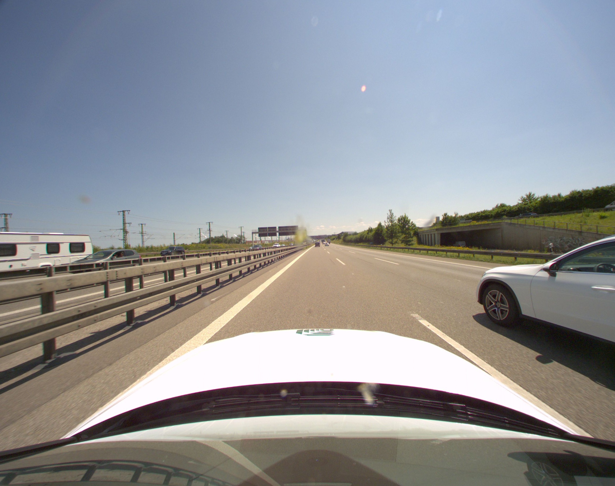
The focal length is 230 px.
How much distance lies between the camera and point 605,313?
2610 millimetres

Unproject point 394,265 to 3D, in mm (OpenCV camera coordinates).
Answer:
(5351, 1533, 14896)

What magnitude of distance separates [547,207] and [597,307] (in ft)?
254

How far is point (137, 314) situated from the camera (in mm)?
5258

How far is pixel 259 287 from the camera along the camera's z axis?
814 cm

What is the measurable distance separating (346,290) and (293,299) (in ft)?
6.24

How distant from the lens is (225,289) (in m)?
7.78

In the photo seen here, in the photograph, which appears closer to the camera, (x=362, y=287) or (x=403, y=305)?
(x=403, y=305)

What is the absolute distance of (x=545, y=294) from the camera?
3337 mm

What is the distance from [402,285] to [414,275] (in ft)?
8.69

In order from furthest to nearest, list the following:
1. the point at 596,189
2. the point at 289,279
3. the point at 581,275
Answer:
the point at 596,189
the point at 289,279
the point at 581,275

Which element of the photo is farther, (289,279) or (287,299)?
(289,279)

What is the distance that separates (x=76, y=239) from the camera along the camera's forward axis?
15770mm

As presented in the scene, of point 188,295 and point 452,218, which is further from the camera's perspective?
point 452,218

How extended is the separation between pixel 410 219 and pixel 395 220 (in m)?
10.5

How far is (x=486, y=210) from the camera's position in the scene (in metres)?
76.1

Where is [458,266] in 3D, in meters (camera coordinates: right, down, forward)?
(8.76, 1.47, 13.77)

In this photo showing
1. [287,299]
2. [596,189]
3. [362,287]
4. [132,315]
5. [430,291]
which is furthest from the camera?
[596,189]

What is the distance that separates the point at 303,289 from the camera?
24.7 ft

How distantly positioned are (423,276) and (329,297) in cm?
555

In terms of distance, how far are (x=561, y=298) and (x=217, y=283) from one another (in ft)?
28.4

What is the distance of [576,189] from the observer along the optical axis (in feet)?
204

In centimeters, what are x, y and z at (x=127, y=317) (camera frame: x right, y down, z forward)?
(-357, 144, 446)
